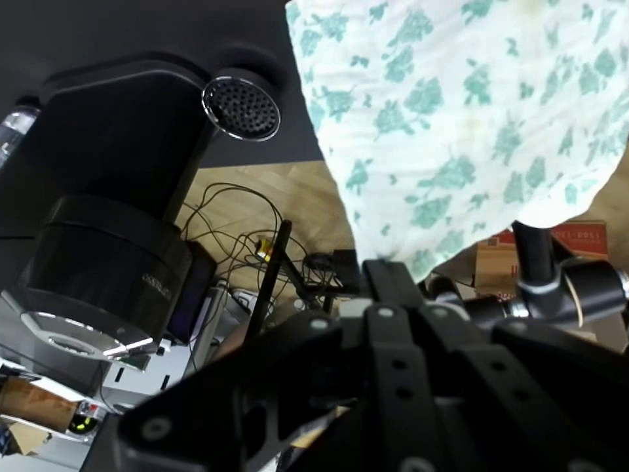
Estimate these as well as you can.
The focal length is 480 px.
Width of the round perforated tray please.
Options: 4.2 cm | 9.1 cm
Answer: 9.1 cm
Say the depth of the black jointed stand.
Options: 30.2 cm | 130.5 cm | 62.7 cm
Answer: 30.2 cm
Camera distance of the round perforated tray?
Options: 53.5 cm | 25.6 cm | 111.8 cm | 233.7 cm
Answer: 53.5 cm
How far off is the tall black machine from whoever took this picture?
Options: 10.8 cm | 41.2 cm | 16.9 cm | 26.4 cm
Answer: 41.2 cm
